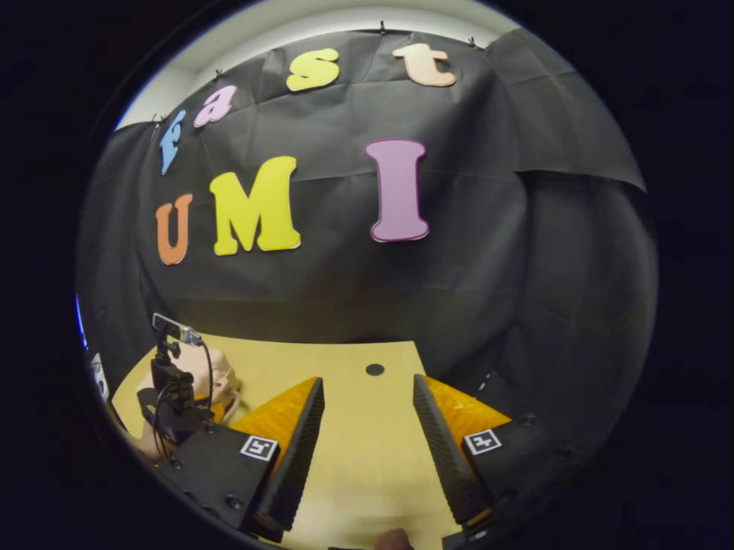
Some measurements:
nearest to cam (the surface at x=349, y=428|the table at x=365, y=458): the table at x=365, y=458
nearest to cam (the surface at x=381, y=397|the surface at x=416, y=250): the surface at x=381, y=397
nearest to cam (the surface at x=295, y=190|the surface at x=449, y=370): the surface at x=295, y=190
